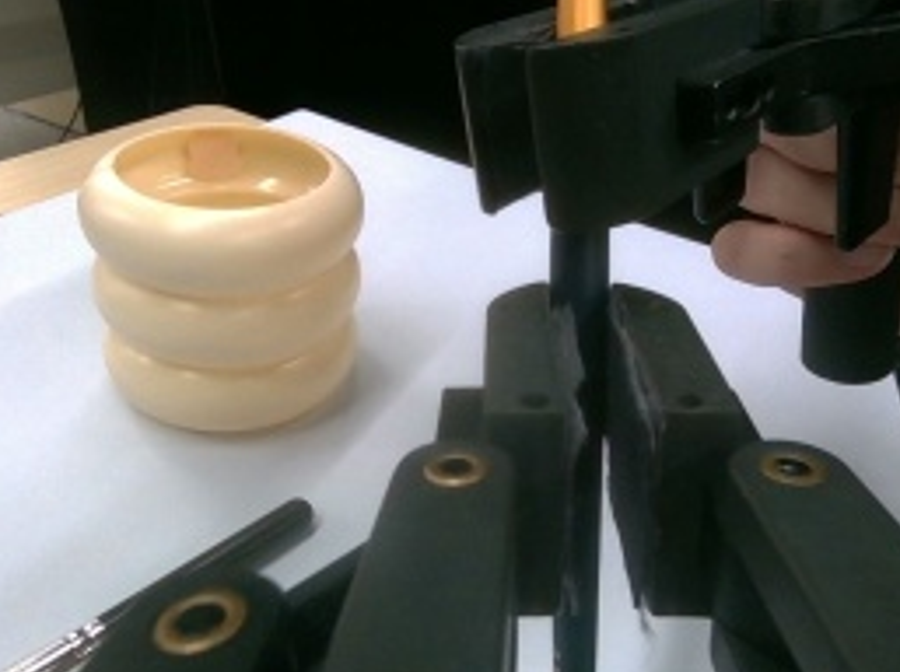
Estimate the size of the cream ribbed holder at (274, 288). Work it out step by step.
Physical span ~ 12.7 cm
Edge pixels: (220, 124), (220, 428)
Apparent span = 428 - 124 = 304 px
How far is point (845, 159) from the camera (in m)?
0.128
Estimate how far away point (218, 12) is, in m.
1.335
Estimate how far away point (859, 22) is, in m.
0.114
